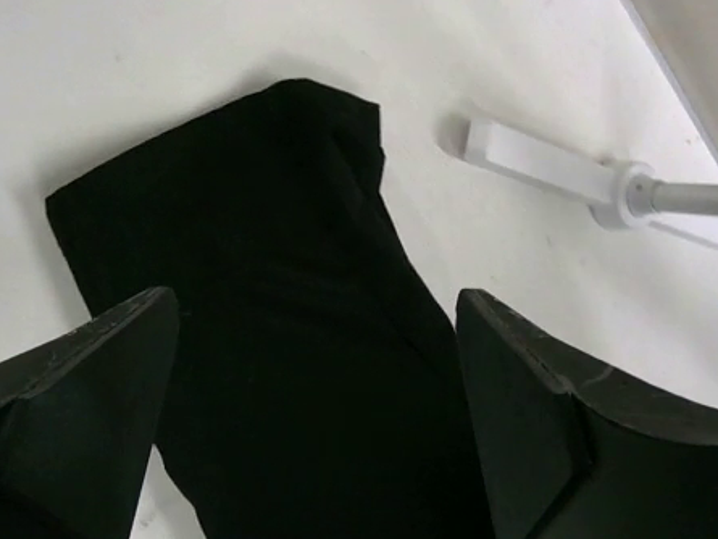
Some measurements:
**Question:** Depth to the rail at [541, 155], please.
**Answer:** Around 0.470m

**Question:** What's the range from the camera to the point at [465, 47]?
**Answer:** Around 0.447m

**Question:** Estimate the distance that separates the rail at [541, 155] and the point at [54, 123].
**Answer:** Around 0.331m

**Question:** From the camera's point of view, which is nearer: the point at [58, 486] or the point at [54, 107]?
**Answer:** The point at [58, 486]

**Question:** For this image, determine the depth of the point at [262, 538].
**Answer:** Around 0.379m

